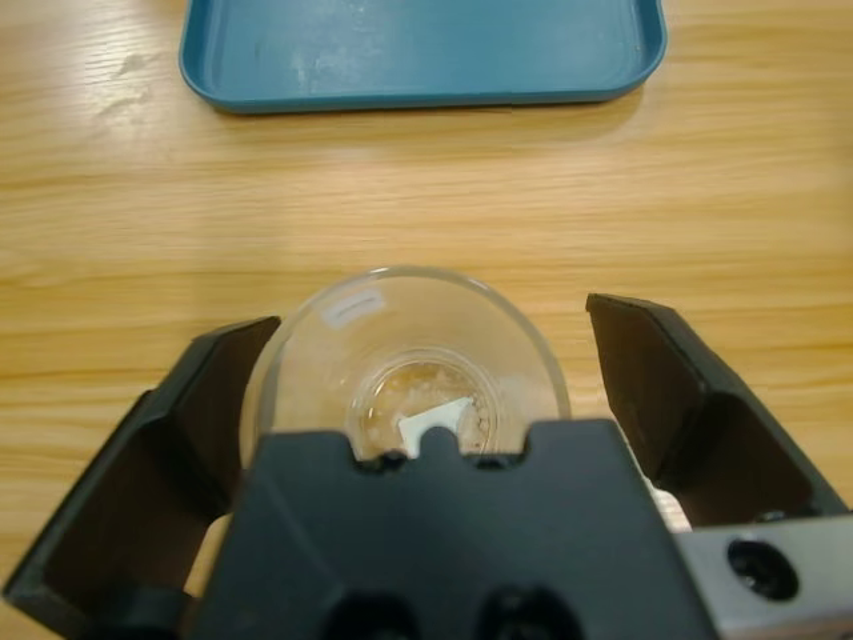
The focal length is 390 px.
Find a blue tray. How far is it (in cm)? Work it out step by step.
Pixel: (256, 56)
Edges: (180, 56), (661, 56)
Apparent span = 661 - 180 = 481 px
Physical span ≈ 23.5 cm
Distance = focal length * physical span / apparent span = 390 * 23.5 / 481 = 19.1 cm
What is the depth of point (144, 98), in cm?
20.3
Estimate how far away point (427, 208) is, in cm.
18.5
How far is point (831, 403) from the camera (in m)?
0.161
